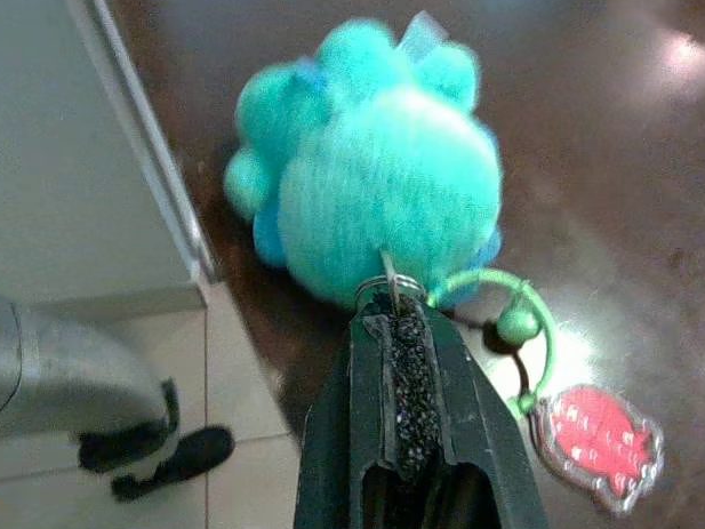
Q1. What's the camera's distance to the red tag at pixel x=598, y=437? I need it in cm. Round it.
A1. It's about 14 cm away.

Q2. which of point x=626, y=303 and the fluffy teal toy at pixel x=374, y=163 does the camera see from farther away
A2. Point x=626, y=303.

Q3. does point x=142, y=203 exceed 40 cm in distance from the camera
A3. Yes

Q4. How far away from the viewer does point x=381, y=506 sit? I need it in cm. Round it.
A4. Roughly 7 cm.

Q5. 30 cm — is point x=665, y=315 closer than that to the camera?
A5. Yes

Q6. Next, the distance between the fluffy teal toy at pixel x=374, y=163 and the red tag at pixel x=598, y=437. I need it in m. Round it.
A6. They're about 0.11 m apart.

